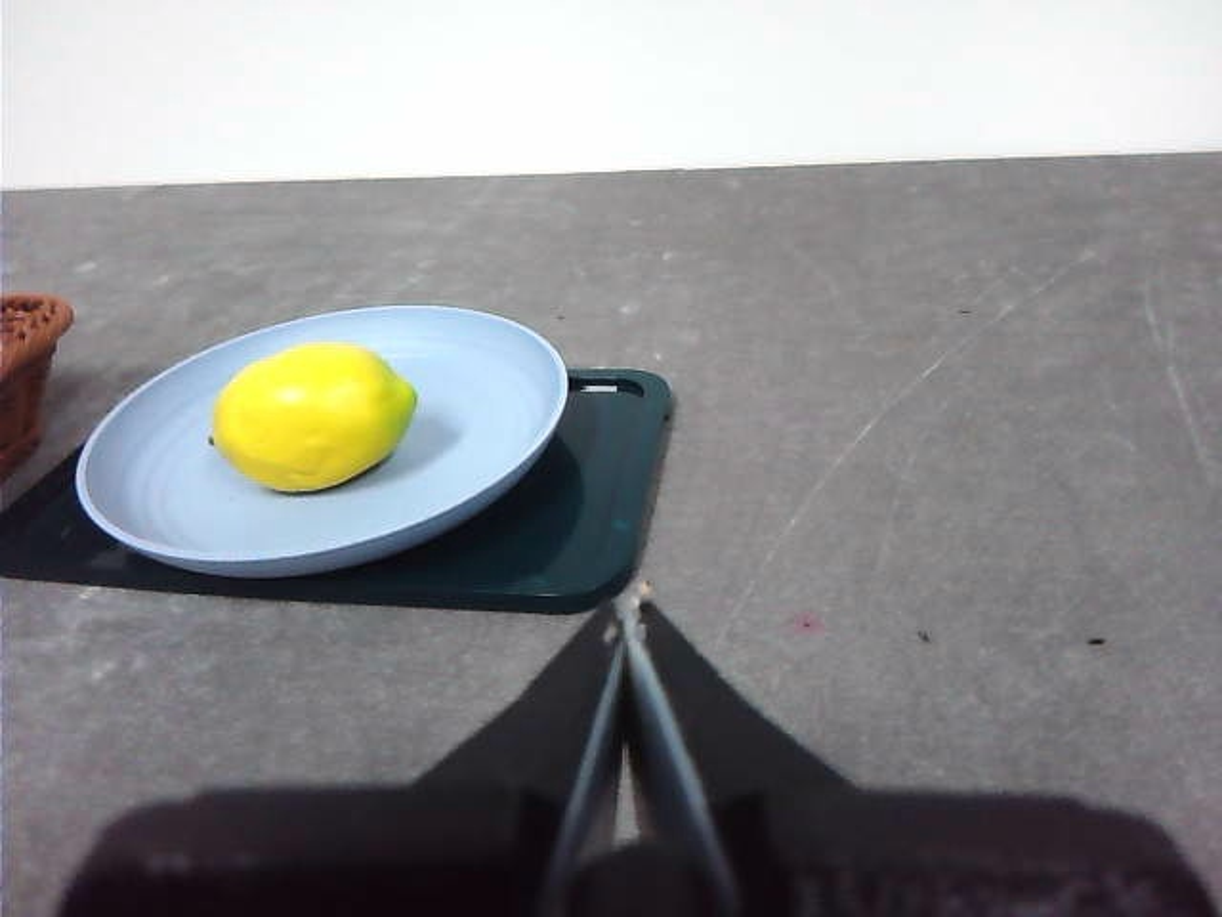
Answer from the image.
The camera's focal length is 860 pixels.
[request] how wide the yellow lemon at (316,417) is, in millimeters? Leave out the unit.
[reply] 75
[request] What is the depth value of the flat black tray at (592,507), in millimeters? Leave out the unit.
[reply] 340
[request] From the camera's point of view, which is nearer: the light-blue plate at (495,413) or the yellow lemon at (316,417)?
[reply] yellow lemon
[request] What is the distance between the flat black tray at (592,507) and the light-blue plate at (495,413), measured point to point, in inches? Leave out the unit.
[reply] 3.0
